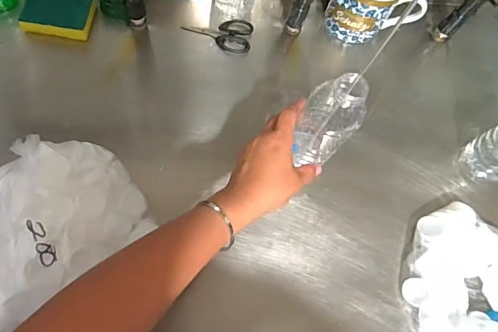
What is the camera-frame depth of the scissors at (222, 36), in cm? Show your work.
Opposite edges: (180, 27), (249, 40)
Actual size across the line of sight ≈ 11.0 cm
Apparent size = √((249 - 180)² + (40 - 27)²) = 70 px
Focal length ≈ 420 px
Distance = focal length × actual size / apparent size = 420 × 11.0 / 70 = 66.0 cm
